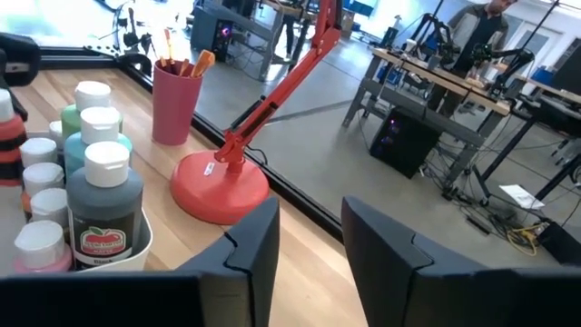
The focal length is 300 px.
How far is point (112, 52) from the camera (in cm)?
69.9
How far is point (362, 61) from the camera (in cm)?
470.3
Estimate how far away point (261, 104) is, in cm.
43.2
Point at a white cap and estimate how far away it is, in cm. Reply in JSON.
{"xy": [105, 153], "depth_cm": 20.4}
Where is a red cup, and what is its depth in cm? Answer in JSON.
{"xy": [176, 89], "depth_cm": 45.8}
